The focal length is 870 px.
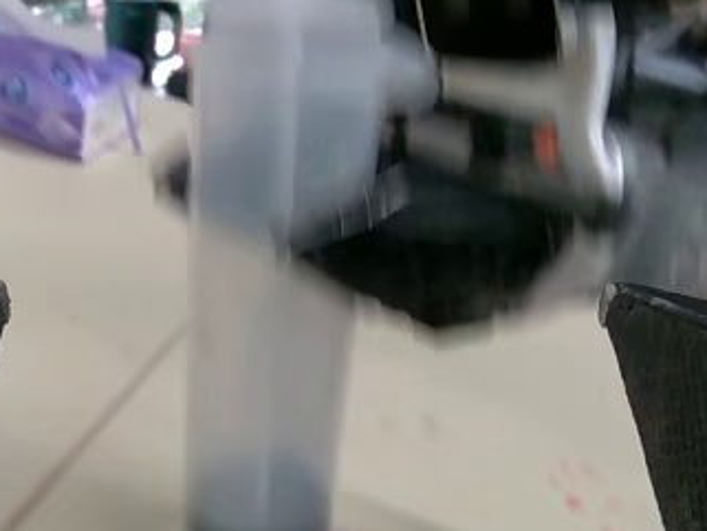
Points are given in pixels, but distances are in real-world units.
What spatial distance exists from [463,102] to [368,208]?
0.086 meters

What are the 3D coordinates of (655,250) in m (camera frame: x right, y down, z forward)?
(0.093, -0.005, 0.289)

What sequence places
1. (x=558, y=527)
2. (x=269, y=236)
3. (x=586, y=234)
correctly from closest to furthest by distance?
(x=269, y=236) → (x=586, y=234) → (x=558, y=527)

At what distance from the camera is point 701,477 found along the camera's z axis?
0.088m

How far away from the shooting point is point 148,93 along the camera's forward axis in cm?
78.0

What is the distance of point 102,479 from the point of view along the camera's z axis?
370mm

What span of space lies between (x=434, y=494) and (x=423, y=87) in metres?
0.228

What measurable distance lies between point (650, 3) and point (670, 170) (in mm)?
80

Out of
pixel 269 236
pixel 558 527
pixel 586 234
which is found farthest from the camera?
pixel 558 527

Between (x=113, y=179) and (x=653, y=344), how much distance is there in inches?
22.14

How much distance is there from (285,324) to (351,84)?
0.053 m

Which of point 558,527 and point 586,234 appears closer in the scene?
point 586,234

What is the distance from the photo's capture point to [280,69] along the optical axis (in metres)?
0.164

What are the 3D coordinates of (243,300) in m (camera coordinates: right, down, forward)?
(-0.024, 0.008, 0.187)

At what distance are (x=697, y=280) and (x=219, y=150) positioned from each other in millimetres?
182

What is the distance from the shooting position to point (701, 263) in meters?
0.290

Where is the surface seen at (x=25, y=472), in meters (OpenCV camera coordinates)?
(-0.141, 0.090, 0.360)

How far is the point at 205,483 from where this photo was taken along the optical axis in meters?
0.214

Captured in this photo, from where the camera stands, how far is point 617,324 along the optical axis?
0.104 metres

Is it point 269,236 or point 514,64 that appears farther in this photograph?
point 514,64

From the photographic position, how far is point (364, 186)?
0.597 feet

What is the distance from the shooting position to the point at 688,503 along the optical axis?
91 mm
